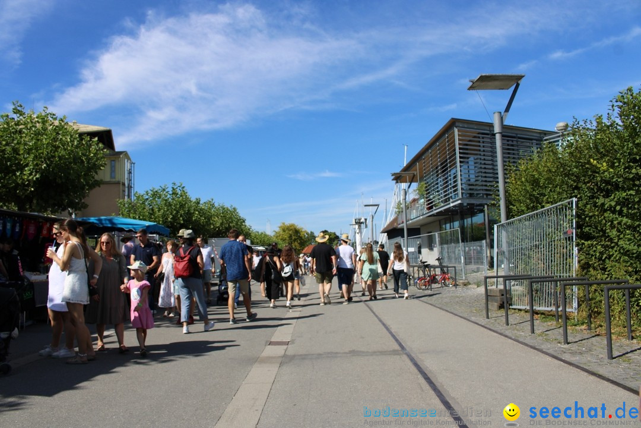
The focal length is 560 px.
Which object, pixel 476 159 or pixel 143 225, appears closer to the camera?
pixel 143 225

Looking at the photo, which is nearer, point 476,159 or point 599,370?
point 599,370

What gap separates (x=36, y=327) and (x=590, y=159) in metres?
10.5

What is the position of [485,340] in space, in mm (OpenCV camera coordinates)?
(2376, 1822, 7984)

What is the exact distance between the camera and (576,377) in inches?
222

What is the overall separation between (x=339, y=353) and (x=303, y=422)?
9.66ft

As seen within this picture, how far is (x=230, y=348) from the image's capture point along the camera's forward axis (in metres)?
8.01

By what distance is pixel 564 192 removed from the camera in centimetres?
1046

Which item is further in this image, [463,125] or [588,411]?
[463,125]

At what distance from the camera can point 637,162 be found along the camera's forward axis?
25.7 ft

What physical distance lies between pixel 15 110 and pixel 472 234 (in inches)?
857

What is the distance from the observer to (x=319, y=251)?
574 inches

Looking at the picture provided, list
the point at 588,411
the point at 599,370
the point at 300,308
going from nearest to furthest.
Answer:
the point at 588,411
the point at 599,370
the point at 300,308

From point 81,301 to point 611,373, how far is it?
6.02 m

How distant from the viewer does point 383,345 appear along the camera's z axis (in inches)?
311

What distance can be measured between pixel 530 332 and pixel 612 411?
3.95m

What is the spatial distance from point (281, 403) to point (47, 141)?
1434cm

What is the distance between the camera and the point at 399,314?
38.9ft

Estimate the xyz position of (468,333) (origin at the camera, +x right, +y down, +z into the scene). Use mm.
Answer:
(2323, 1876, 8711)

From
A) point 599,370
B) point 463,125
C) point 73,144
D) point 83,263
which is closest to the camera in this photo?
point 599,370

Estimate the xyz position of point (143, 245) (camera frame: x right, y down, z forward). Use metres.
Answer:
(-3.81, 0.67, 11.95)

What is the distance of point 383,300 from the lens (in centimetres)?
1568

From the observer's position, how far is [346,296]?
15289 mm
